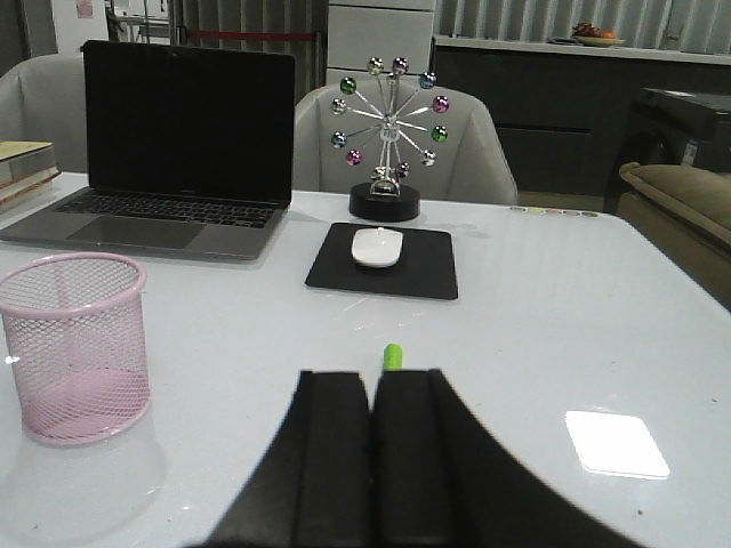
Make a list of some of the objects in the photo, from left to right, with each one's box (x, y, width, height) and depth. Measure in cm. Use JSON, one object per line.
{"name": "laptop", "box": [0, 40, 296, 219], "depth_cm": 81.2}
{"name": "pink mesh basket", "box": [0, 252, 150, 192], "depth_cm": 32.9}
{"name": "gray chair", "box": [0, 53, 88, 119], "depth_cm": 115.4}
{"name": "book", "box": [0, 167, 59, 45], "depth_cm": 79.9}
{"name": "gray chair", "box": [294, 76, 223, 128], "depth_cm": 99.3}
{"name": "black mouse pad", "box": [305, 223, 153, 77], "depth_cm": 65.0}
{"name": "colorful ball sculpture", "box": [330, 57, 120, 139], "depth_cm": 77.7}
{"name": "white computer mouse", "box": [352, 227, 51, 41], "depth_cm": 64.5}
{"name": "green marker", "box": [383, 344, 20, 27], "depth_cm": 45.0}
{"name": "brown cushion", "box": [620, 162, 111, 85], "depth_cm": 134.0}

